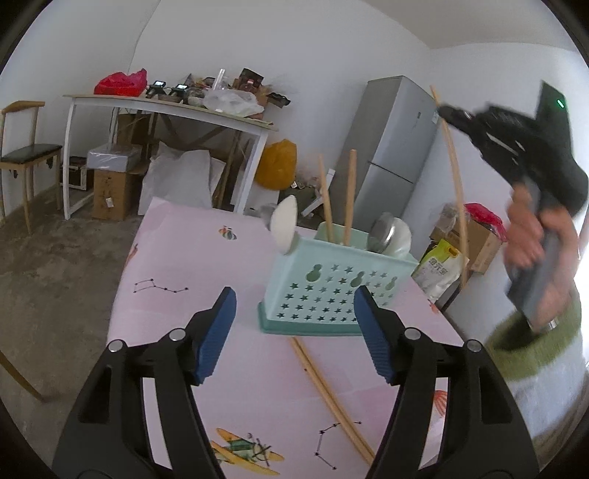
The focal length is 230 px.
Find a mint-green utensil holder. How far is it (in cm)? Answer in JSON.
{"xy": [313, 283], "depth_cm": 24.9}
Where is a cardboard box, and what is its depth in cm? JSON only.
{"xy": [483, 241], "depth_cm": 105.2}
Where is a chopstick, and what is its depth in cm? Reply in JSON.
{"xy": [348, 426], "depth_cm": 17.2}
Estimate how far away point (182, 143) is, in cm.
163.1
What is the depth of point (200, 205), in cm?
144.4
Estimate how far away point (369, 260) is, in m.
0.250
